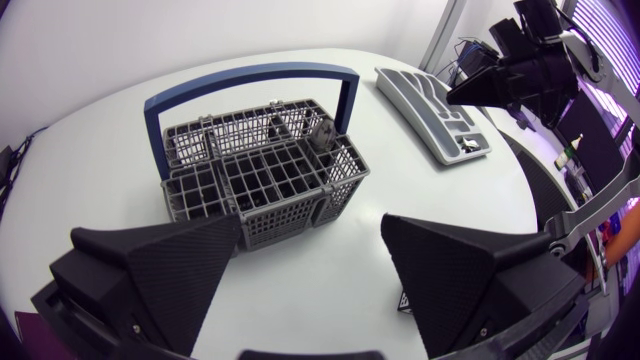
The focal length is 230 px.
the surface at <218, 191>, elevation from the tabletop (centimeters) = 11.8
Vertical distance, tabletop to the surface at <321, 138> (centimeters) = 12.8
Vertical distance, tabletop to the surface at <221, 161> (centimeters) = 12.1
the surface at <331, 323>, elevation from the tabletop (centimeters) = 0.0
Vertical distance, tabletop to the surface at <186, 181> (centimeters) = 11.9
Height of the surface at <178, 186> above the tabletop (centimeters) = 11.6
